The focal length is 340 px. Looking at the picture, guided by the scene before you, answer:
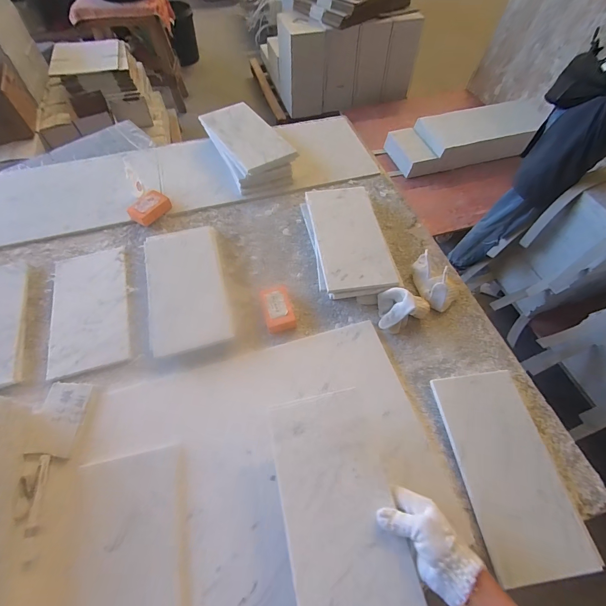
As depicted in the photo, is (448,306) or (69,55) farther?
(69,55)

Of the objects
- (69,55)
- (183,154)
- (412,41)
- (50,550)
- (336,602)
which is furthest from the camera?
(412,41)

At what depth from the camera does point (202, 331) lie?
657 millimetres

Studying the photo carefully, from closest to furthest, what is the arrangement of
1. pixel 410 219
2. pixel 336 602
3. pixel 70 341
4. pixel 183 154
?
pixel 336 602 → pixel 70 341 → pixel 410 219 → pixel 183 154

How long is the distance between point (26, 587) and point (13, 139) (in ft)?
6.021

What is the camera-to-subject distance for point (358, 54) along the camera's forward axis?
213.8 cm

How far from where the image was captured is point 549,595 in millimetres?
1272

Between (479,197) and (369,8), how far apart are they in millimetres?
1248

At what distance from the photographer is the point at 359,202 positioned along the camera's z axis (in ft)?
2.752

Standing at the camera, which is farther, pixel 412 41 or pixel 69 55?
pixel 412 41

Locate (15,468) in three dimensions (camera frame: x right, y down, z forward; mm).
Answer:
(-460, 264, 544)

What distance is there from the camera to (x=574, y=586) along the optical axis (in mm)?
1243

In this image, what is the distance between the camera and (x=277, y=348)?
2.194 feet

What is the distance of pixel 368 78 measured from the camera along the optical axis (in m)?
2.288

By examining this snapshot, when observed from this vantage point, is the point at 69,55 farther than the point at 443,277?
Yes

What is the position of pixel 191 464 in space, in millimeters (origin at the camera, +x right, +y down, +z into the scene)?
(-181, 263, 554)

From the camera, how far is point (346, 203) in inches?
32.97

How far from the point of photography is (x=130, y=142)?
4.240 feet

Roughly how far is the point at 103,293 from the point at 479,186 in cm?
192.4

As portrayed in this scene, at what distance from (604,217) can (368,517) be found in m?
1.263

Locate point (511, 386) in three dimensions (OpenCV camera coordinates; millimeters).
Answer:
(391, 156, 640)

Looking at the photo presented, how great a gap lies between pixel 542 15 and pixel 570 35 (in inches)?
8.30

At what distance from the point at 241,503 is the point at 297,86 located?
2425 millimetres
